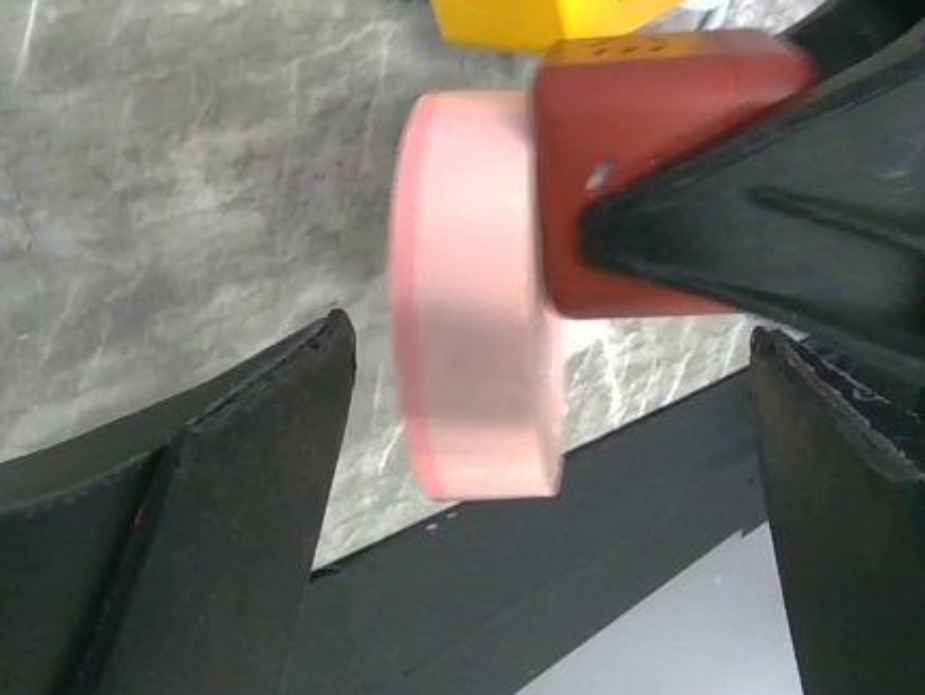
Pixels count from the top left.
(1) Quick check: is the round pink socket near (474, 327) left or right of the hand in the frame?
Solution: left
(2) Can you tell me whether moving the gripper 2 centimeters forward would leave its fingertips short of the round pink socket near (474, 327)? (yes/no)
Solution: no
